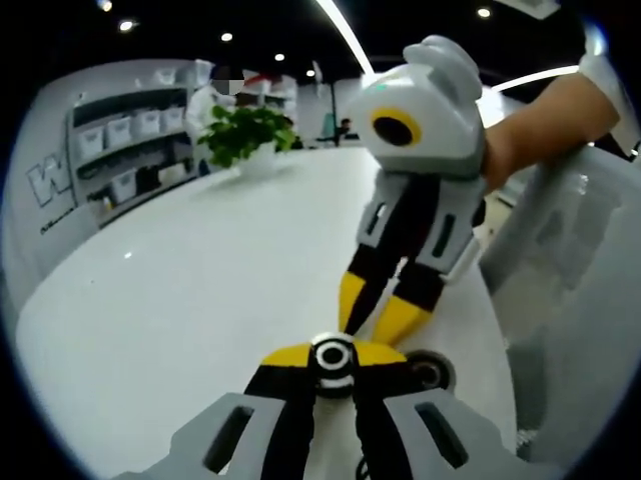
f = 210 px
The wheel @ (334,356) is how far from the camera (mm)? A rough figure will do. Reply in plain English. The wheel @ (334,356) is at a depth of 117 mm.
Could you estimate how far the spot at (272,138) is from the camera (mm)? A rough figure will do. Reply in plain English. The distance from the camera to the spot at (272,138) comes out to 636 mm.
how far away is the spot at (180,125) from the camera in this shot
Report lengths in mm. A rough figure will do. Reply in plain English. Measured from the camera, the spot at (180,125) is 1521 mm away.
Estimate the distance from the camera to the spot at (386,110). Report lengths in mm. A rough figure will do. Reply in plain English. The camera is separated from the spot at (386,110) by 88 mm.
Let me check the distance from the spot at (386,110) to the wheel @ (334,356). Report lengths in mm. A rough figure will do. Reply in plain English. The spot at (386,110) and the wheel @ (334,356) sit about 140 mm from each other.
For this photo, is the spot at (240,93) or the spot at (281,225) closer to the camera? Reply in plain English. Of the spot at (281,225) and the spot at (240,93), the one nearer the lens is the spot at (281,225).
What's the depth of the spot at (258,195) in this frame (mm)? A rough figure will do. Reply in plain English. From the viewpoint of this photo, the spot at (258,195) is 506 mm away.
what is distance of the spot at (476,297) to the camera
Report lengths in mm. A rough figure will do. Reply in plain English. The camera sees the spot at (476,297) at a depth of 165 mm.
